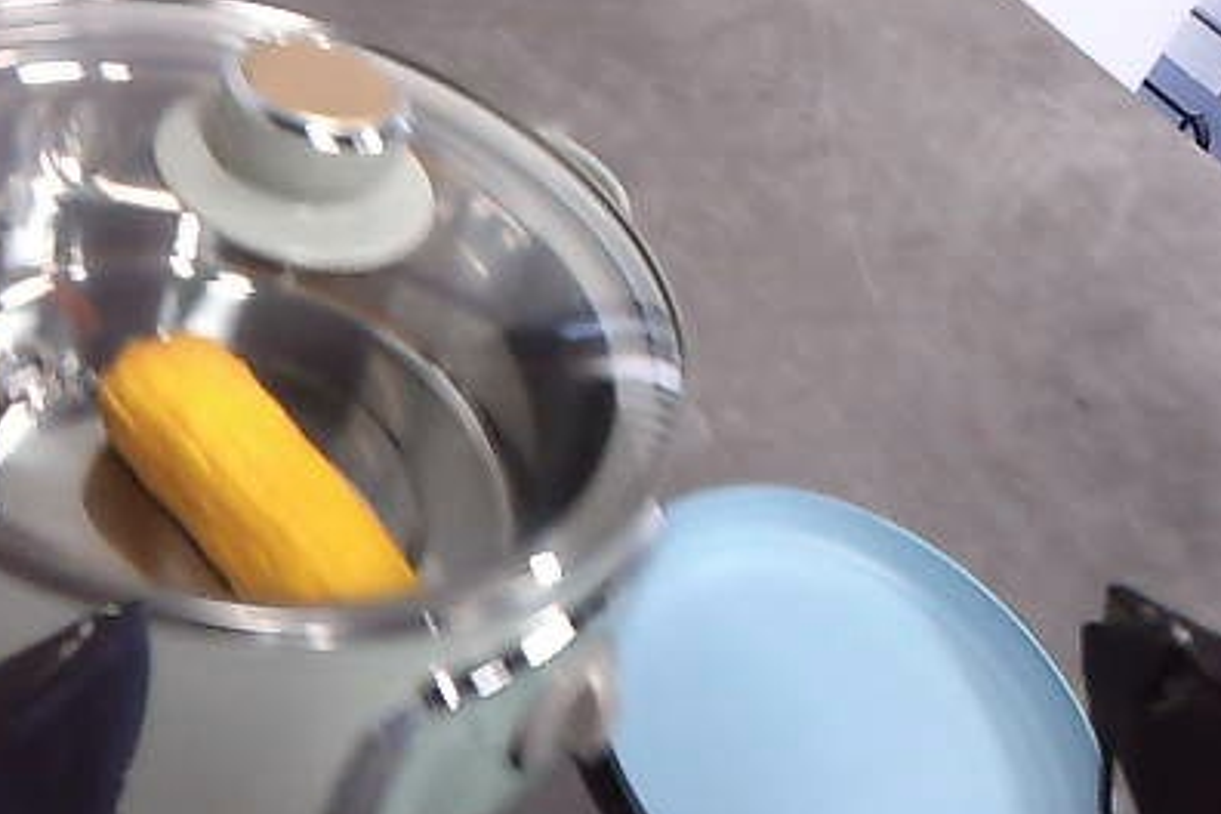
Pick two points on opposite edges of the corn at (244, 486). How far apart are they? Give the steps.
True size ≈ 4.0 cm
Opposite edges: (192, 532), (304, 436)
Size in pixels = √((304 − 192)² + (532 − 436)²) = 148 px
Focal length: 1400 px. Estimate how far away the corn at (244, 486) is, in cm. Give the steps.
Distance = focal length × true size ÷ size in pixels = 1400 × 4.0 ÷ 148 = 37.8 cm
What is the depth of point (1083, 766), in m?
0.097
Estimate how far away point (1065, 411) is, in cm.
71.4
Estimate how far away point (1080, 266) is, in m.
0.833
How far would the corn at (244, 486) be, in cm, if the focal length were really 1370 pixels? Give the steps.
Distance = focal length × true size ÷ size in pixels = 1370 × 4.0 ÷ 148 = 37.0 cm
